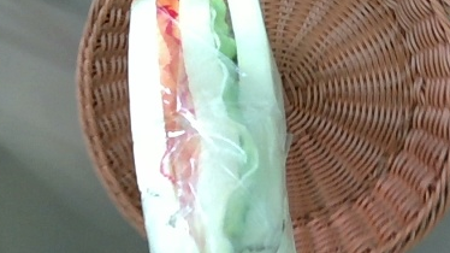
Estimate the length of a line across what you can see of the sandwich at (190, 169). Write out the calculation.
Physical size ≈ 4.5 cm
Edges: (136, 175), (285, 161)
Size in pixels = √((285 − 136)² + (175 − 161)²) = 150 px
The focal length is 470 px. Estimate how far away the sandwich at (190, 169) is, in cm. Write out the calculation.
Distance from the camera = focal length × physical size ÷ size in pixels = 470 × 4.5 ÷ 150 = 14.1 cm
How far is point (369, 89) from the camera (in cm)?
36.2
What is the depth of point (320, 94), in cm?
36.9
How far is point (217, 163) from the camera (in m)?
0.13
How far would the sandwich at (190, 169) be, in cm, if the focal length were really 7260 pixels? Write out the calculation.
Distance from the camera = focal length × physical size ÷ size in pixels = 7260 × 4.5 ÷ 150 = 217.8 cm
